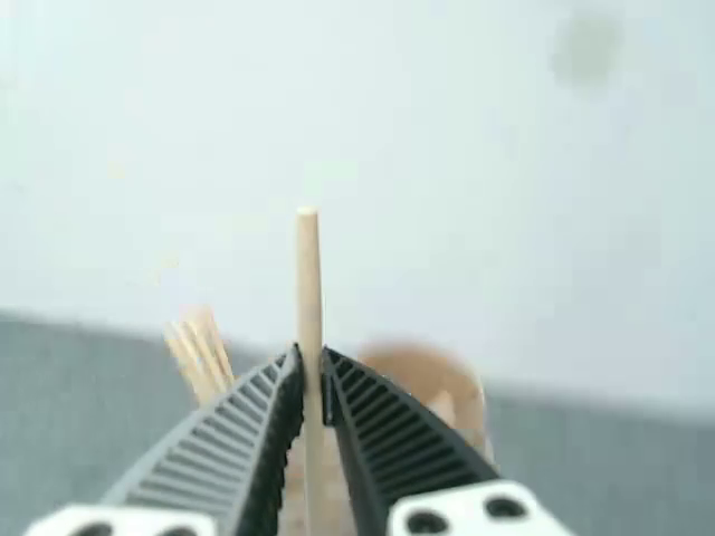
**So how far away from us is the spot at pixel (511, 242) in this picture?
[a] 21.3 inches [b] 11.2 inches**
a

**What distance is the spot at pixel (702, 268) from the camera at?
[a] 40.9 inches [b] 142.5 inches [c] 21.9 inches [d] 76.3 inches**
c

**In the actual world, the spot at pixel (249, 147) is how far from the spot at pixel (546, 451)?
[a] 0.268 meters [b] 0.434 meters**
b

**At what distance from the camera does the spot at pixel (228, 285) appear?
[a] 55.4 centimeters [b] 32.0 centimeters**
a

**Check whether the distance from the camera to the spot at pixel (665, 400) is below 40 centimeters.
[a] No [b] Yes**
a

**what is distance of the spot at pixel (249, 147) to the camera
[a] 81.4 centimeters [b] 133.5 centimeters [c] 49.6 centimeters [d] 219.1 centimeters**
c

